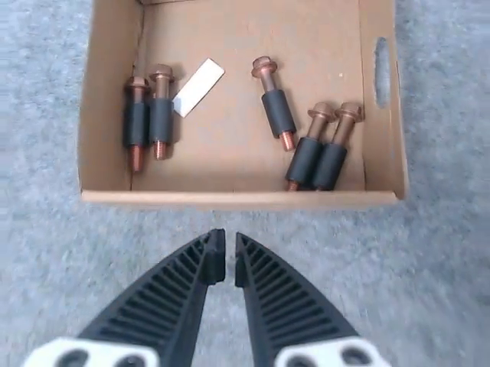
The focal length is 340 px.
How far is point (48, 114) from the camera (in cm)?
29.5
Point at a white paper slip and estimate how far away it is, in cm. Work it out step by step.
Pixel: (197, 88)
Endpoints: (176, 111), (217, 64)
Span in pixels = sqrt((217 - 176)^2 + (111 - 64)^2) = 62 px
Physical span: about 5.2 cm
Depth = focal length * physical span / span in pixels = 340 * 5.2 / 62 = 28.5 cm
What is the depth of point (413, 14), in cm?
28.0
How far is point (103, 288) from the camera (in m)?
0.265
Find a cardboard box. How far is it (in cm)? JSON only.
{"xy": [230, 199], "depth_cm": 19.7}
